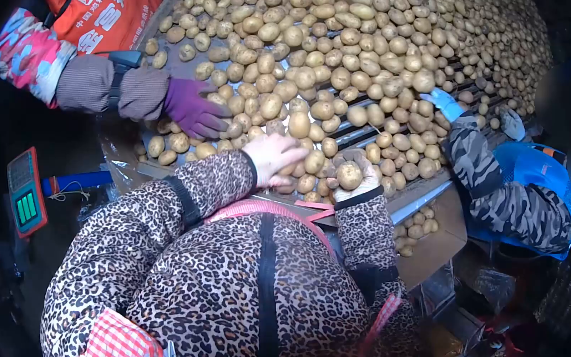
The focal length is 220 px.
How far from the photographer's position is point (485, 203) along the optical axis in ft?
1.038

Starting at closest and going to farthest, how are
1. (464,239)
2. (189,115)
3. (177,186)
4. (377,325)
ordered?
(377,325) → (177,186) → (189,115) → (464,239)

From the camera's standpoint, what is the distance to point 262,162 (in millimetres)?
403

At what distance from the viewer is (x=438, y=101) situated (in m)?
0.407

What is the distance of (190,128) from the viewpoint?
0.421 m

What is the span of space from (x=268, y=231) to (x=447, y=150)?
0.444 m

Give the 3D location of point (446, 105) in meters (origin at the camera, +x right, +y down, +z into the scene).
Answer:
(0.381, -0.182, 0.400)

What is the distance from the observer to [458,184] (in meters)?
0.456

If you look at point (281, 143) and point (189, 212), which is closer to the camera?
point (189, 212)

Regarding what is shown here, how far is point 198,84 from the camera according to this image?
1.277 feet

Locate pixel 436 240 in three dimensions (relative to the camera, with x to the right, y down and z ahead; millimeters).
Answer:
(520, 212, 608)

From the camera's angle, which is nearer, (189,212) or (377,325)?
(377,325)

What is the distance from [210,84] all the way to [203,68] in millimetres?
79

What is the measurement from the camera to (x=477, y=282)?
1.032m

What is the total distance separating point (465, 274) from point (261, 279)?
2043 millimetres

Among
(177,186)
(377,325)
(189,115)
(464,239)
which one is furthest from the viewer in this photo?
(464,239)

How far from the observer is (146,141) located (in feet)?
1.571

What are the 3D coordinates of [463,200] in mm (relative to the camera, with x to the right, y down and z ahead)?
(495, 57, 462)

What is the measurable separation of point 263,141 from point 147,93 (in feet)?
0.810

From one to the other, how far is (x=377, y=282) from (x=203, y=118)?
1.440 ft

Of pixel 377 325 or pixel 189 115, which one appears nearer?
pixel 377 325

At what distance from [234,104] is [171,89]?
0.149 metres

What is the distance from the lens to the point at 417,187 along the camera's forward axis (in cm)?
47.4
